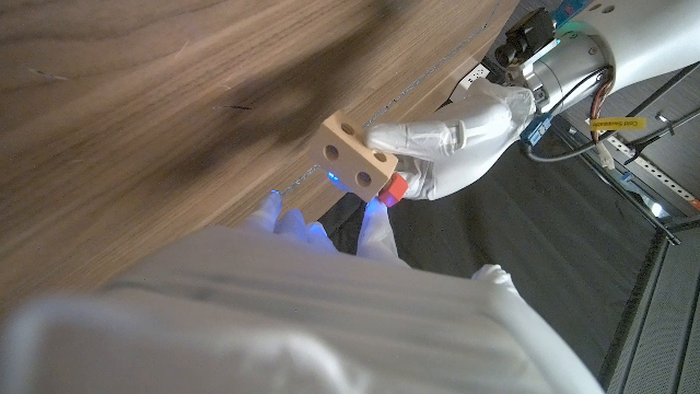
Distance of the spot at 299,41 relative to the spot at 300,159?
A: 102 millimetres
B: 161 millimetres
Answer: B
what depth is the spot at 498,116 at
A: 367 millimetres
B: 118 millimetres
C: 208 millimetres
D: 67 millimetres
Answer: C
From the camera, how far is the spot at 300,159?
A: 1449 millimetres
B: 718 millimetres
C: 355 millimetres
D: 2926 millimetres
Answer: C
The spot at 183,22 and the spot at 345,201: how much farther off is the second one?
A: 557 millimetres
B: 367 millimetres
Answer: A
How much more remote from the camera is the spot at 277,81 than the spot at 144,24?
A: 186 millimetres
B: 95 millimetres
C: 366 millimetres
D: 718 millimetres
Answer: B
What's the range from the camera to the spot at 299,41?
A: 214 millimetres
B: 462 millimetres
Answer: A
